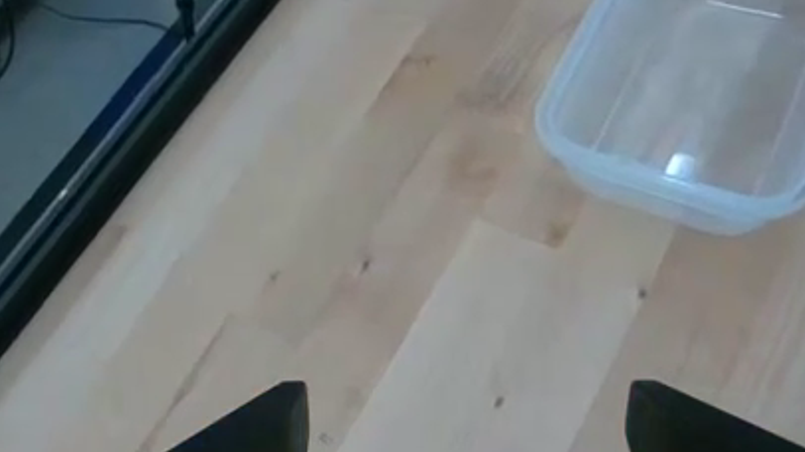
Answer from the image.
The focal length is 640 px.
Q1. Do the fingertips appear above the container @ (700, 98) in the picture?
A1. no

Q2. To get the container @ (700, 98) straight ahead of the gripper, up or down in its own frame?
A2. up

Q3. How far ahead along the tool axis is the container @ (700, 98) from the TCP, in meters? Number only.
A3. 0.258

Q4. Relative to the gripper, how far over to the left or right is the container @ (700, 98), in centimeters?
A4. 14.0 to the right

